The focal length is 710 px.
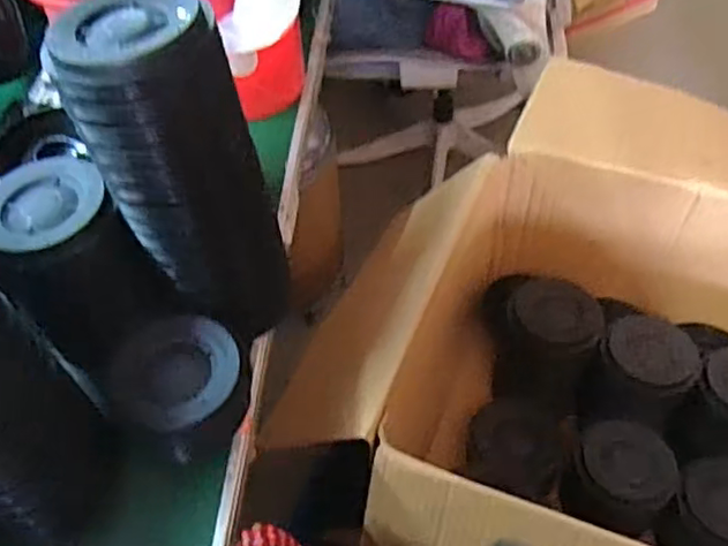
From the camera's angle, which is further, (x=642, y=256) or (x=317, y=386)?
(x=642, y=256)

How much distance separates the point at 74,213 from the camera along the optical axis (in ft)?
1.994

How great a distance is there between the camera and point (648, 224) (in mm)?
946

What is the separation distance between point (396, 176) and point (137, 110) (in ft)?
4.693

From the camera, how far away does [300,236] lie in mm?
1500

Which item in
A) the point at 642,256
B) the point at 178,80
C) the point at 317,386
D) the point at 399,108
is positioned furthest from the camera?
the point at 399,108

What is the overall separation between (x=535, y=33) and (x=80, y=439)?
41.93 inches

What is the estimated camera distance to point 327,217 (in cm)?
155.0

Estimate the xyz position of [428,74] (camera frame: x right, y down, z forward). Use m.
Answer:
(0.133, -0.411, 1.480)

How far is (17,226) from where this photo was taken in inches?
23.70

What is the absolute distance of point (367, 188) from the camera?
1947mm

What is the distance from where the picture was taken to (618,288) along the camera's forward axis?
107.4 centimetres

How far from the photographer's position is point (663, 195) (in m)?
0.886

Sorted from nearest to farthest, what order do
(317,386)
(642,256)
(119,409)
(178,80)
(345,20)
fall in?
(178,80), (119,409), (317,386), (642,256), (345,20)

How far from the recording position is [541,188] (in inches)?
37.34

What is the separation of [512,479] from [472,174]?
0.409m

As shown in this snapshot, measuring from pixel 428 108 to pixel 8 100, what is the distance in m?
1.111

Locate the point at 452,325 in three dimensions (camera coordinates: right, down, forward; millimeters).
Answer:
(131, 78, 1054)

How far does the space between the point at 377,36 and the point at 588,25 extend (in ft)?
3.505

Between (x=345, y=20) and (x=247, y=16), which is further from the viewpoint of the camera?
(x=345, y=20)

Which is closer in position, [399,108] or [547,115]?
[547,115]

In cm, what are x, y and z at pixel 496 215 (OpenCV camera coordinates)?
(18.3, -7.9, 98.5)

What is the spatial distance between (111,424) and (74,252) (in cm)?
15.0
